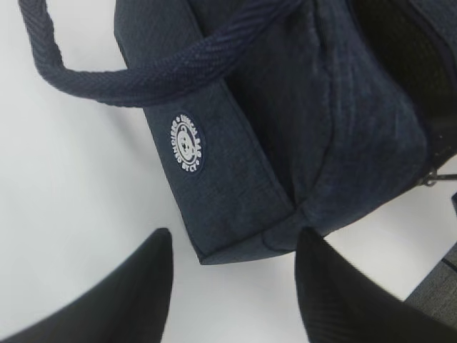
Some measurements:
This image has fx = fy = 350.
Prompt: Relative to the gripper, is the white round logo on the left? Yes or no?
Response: yes

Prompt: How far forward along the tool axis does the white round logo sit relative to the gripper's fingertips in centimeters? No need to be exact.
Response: 10 cm

